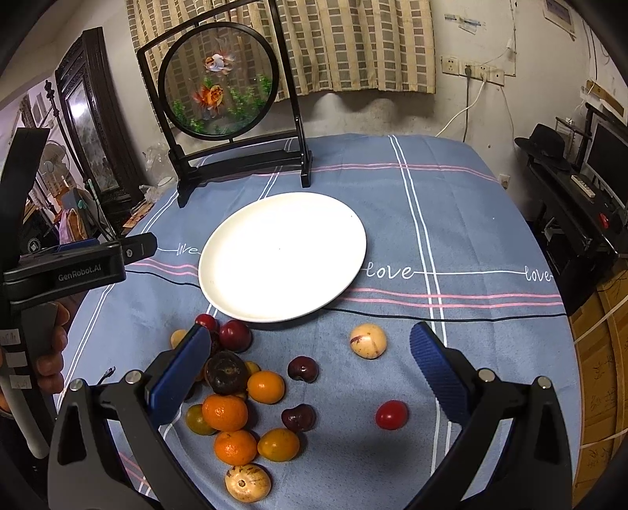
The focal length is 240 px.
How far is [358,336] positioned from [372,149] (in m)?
0.48

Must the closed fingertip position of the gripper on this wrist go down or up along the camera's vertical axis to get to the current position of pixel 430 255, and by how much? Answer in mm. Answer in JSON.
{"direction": "up", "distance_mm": 38}

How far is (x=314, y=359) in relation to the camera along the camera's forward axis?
0.26 meters

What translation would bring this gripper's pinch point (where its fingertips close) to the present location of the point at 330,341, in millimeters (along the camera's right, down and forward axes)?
(21, 62, 139)

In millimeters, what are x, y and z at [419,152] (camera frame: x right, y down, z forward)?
(263, -253, 507)

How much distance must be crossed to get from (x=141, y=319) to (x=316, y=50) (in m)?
1.12

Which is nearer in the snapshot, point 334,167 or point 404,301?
point 404,301

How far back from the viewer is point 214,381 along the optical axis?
207mm

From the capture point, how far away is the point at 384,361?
0.24 m

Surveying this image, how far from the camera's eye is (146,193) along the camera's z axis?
1.19 metres

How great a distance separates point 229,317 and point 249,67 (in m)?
0.48

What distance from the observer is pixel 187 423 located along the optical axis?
0.19 metres

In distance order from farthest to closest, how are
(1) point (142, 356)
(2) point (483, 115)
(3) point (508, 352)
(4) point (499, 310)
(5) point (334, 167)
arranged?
(2) point (483, 115), (5) point (334, 167), (1) point (142, 356), (4) point (499, 310), (3) point (508, 352)

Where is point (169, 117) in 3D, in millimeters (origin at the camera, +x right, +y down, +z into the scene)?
(-349, -342, 445)

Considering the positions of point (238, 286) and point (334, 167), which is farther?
point (334, 167)

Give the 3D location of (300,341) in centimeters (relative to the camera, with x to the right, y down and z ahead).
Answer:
(-1.3, 10.1, 27.5)

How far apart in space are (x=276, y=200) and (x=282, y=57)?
11.95 inches

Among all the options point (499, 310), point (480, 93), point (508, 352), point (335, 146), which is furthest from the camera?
point (480, 93)

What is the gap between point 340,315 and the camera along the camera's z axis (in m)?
0.29

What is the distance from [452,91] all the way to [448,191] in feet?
2.67

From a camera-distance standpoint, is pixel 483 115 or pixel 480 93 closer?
pixel 480 93

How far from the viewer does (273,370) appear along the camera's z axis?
10.00 inches

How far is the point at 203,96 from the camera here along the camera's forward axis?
1.374ft

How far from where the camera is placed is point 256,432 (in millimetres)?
203

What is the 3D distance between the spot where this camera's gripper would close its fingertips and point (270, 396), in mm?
142

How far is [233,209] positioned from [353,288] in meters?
0.32

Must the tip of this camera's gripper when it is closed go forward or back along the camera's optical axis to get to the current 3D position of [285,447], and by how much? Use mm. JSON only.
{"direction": "forward", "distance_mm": 39}
